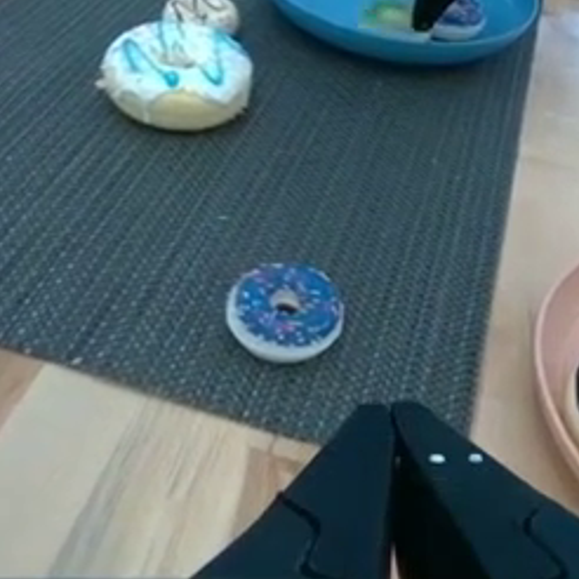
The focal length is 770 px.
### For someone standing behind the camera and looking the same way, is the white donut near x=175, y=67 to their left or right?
Left

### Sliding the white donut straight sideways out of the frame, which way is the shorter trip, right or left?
Left

